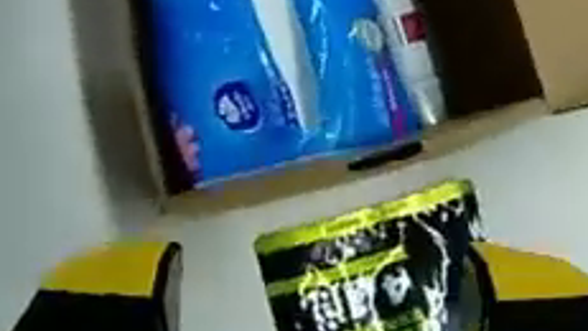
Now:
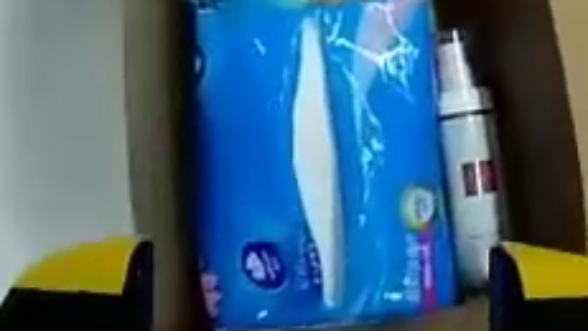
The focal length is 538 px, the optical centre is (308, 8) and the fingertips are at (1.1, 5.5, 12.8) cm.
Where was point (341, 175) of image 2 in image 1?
[298, 16]
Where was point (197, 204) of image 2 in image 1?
[161, 63]
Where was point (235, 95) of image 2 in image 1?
out of view
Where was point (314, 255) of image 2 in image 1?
[286, 92]
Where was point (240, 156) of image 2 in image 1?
[200, 9]
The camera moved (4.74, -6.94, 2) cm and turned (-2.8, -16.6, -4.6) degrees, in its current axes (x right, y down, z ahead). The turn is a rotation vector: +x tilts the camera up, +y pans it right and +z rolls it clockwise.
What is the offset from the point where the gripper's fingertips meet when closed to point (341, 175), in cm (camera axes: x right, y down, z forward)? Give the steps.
In image 1: (298, 16)
Lens distortion: small
Without the rotation = (298, 16) rotated by (2.8, 16.6, 4.6) degrees = (458, -5)
Shift in y = -5 - 175 = -180 px
Pixels from centre = -5 - 8 = -13 px
Depth = (focal length * move down - pixels from centre * move ahead) / shift = (538 * (-6.94) - (-13) * 2) / (-180) = (-3733.72 - (-26)) / (-180) = -3707.72 / (-180) = 20.6 cm
Right of the camera ≈ 1.3 cm
Down from the camera ≈ 6.6 cm
From the fingertips = (right, down, depth) - fingertips = (1.3, 6.6, 20.6) - (1.1, 5.5, 12.8) = (0.2, 1.1, 7.8) cm
Between the fingers? no
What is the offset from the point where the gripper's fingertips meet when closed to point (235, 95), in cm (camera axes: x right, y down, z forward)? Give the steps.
In image 1: out of view, so can't triangulate
Depth by eye ≈ 20.9 cm
Right of the camera = (x - centre x) * depth / focal length = (235 - 308) * 20.9 / 538 = -2.8 cm
Down from the camera = (y - centre y) * depth / focal length = (95 - 8) * 20.9 / 538 = 3.4 cm
From the fingertips = (right, down, depth) - fingertips = (-2.8, 3.4, 20.9) - (1.1, 5.5, 12.8) = (-3.9, -2.1, 8.1) cm
Between the fingers? no
